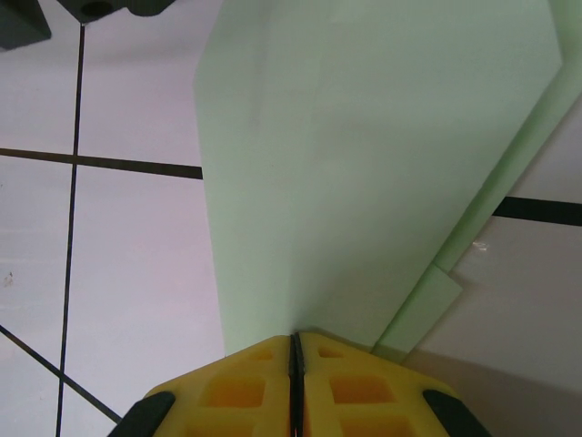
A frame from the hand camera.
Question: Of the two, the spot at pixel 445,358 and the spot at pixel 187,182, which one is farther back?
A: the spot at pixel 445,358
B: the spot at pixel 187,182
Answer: B

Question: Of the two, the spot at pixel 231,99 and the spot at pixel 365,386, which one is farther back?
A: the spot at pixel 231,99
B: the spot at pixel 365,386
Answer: A

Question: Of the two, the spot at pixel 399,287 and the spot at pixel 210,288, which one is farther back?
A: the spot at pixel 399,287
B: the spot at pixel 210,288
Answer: B

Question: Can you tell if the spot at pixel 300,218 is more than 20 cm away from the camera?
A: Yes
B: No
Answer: B

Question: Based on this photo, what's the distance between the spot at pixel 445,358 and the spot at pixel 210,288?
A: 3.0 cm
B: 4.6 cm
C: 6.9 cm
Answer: C

